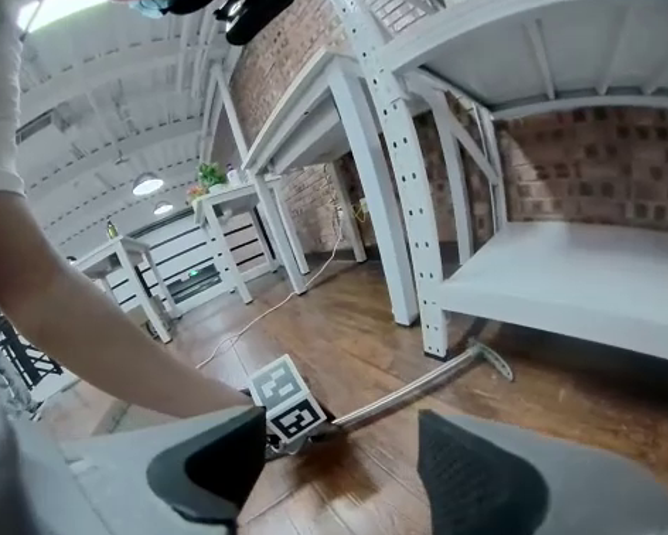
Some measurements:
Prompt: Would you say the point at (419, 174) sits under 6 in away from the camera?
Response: no

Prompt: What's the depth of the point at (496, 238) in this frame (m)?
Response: 0.535

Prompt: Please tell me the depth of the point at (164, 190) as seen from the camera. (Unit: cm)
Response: 459.0

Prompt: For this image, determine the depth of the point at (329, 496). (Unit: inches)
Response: 8.2

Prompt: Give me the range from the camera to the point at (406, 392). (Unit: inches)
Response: 14.2

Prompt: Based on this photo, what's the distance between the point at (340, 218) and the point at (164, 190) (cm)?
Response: 553.6

